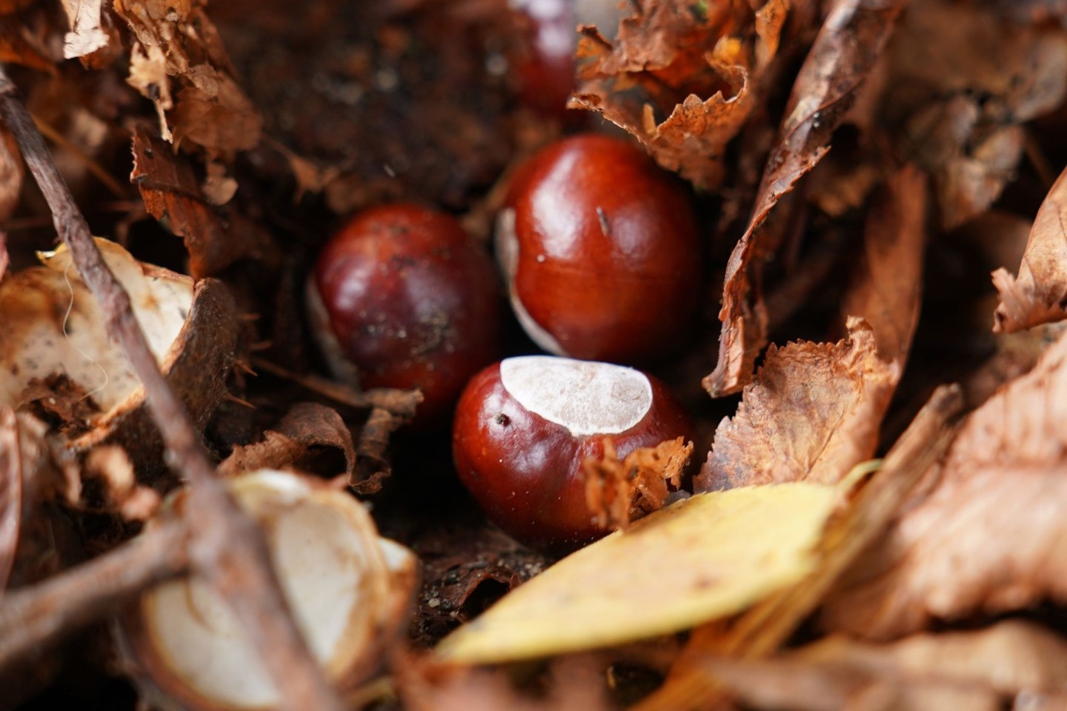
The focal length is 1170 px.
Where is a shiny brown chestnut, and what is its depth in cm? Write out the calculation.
Position in the image: (553, 439)
Edges: (465, 484), (659, 381)
Apparent span = sqrt((659 - 465)^2 + (484 - 381)^2) = 220 px
Actual span: about 2.9 cm
Depth = focal length * actual span / apparent span = 1170 * 2.9 / 220 = 15.4 cm
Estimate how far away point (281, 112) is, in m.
0.201
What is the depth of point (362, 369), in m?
0.171
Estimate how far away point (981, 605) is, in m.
0.120
